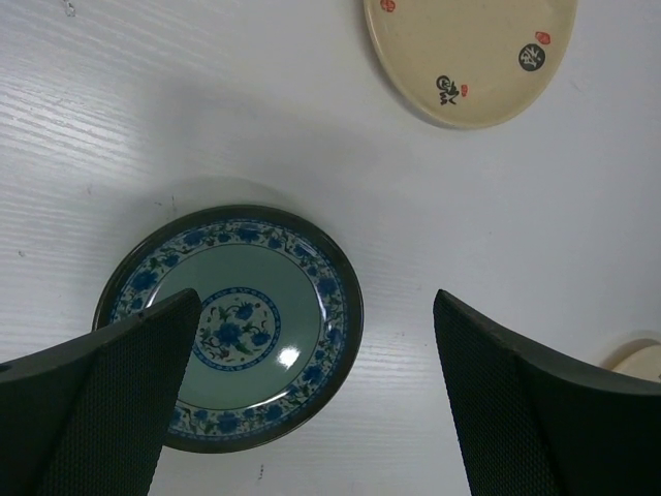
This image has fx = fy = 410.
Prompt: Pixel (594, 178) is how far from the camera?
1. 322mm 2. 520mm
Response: 1

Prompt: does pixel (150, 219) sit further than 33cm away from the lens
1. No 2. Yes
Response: 1

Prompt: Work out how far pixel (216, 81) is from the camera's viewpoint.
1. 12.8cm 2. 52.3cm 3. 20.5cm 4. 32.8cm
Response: 3

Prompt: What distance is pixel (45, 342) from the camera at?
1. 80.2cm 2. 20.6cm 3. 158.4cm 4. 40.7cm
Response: 2

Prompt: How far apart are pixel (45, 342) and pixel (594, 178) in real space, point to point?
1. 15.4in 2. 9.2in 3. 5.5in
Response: 1

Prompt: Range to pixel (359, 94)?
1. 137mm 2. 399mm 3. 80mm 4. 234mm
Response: 4

